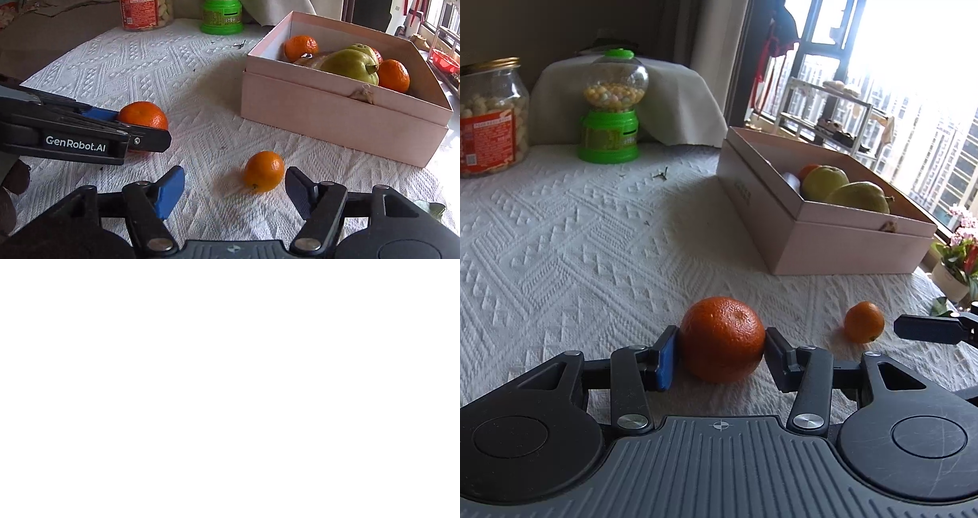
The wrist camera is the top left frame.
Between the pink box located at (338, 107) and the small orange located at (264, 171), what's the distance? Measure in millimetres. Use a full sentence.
The vector from the pink box located at (338, 107) to the small orange located at (264, 171) has a length of 88 millimetres.
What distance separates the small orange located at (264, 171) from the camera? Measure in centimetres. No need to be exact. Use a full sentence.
Seen from the camera, the small orange located at (264, 171) lies at a depth of 17 centimetres.
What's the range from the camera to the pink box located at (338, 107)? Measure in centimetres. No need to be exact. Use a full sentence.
The pink box located at (338, 107) sits 20 centimetres from the camera.
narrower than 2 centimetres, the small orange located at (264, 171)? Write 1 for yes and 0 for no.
0
